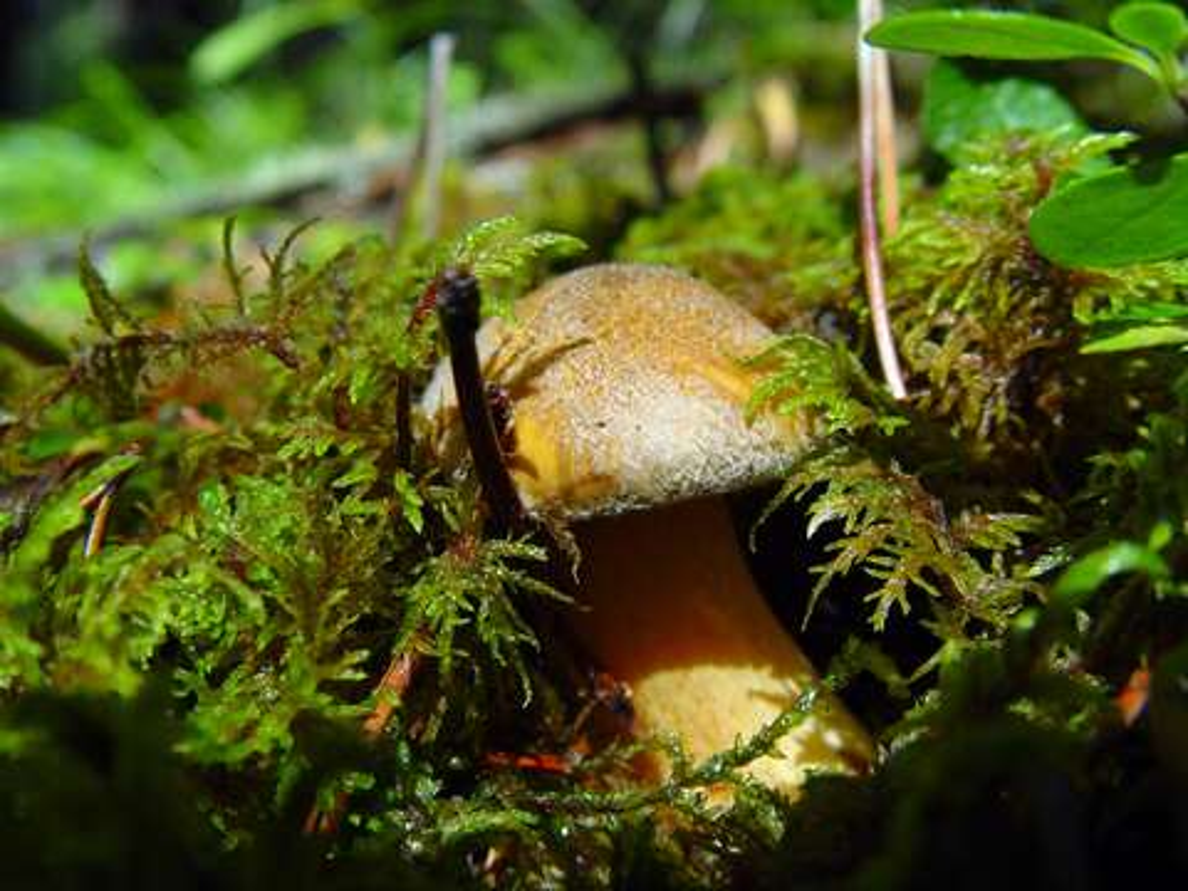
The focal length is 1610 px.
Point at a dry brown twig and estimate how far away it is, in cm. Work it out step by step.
Location: (426, 149)
Edge pixels: (397, 241), (446, 35)
Apparent size = √((446 - 397)² + (241 - 35)²) = 212 px
True size ≈ 4.0 cm
Distance from the camera = focal length · true size / apparent size = 1610 · 4.0 / 212 = 30.4 cm
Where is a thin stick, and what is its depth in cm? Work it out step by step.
Location: (476, 399)
Edge pixels: (449, 271), (506, 533)
Apparent size = √((506 - 449)² + (533 - 271)²) = 268 px
True size ≈ 2.8 cm
Distance from the camera = focal length · true size / apparent size = 1610 · 2.8 / 268 = 16.8 cm
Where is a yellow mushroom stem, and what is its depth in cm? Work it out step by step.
Location: (704, 642)
Edge pixels: (592, 520), (845, 770)
Apparent size = √((845 - 592)² + (770 - 520)²) = 356 px
True size ≈ 4.3 cm
Distance from the camera = focal length · true size / apparent size = 1610 · 4.3 / 356 = 19.4 cm
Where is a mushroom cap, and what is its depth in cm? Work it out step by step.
Location: (624, 392)
Edge pixels: (431, 382), (808, 421)
Apparent size = √((808 - 431)² + (421 - 382)²) = 379 px
True size ≈ 4.3 cm
Distance from the camera = focal length · true size / apparent size = 1610 · 4.3 / 379 = 18.3 cm
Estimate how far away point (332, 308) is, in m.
0.22
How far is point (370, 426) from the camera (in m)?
0.20
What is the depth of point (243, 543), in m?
0.18
